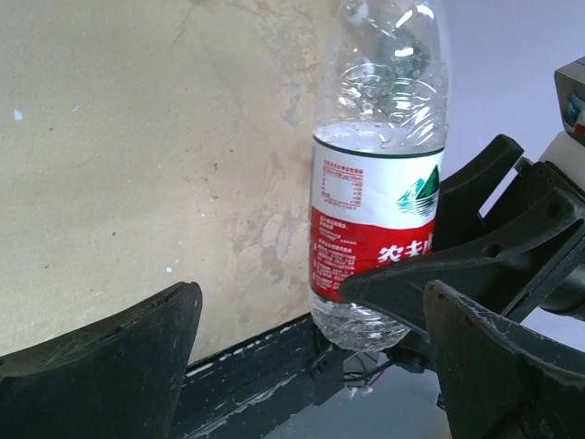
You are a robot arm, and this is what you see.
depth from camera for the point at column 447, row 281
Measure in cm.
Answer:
19.6 centimeters
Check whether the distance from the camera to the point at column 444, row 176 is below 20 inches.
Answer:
no
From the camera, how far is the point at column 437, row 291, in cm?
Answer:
12.7 centimeters
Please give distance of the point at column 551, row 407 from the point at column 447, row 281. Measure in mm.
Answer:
142 millimeters
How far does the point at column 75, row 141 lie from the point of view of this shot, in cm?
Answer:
32.0 centimeters
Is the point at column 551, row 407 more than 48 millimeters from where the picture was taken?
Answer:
yes
